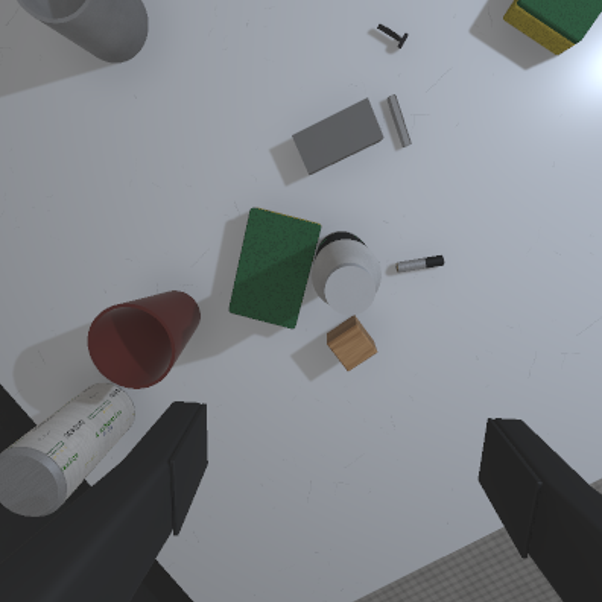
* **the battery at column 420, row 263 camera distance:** 35.9 cm
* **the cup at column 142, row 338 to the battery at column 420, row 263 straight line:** 28.1 cm
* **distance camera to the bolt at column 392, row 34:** 31.3 cm
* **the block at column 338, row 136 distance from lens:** 32.6 cm
